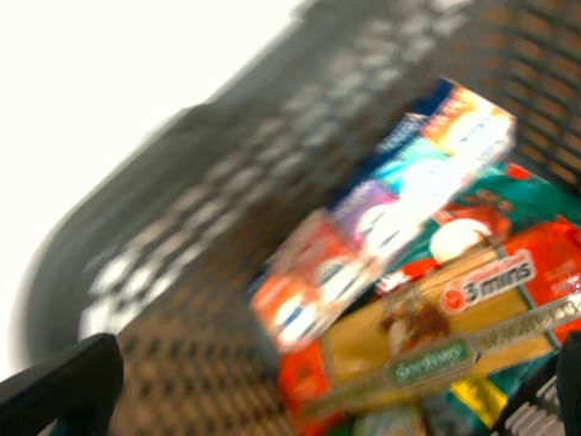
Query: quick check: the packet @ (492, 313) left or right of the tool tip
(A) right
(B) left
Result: A
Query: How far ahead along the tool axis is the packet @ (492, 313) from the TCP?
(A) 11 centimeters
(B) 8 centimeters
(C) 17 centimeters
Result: C
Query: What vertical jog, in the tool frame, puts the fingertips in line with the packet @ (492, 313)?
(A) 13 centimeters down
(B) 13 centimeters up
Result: A
